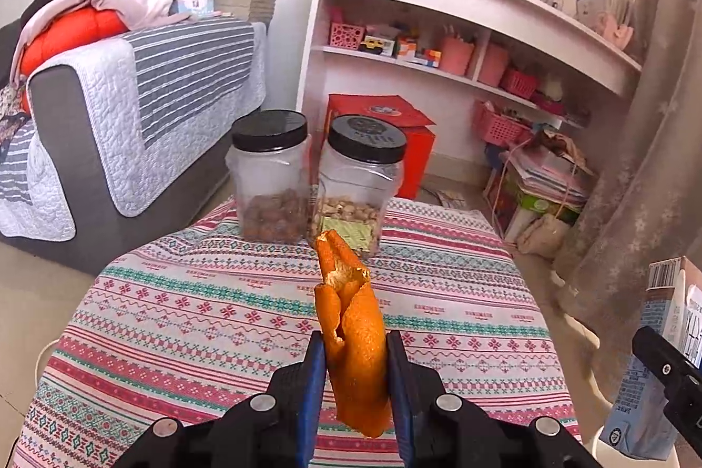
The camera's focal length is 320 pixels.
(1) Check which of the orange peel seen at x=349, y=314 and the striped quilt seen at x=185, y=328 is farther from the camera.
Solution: the striped quilt
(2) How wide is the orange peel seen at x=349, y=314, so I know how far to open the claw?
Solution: 0.021 meters
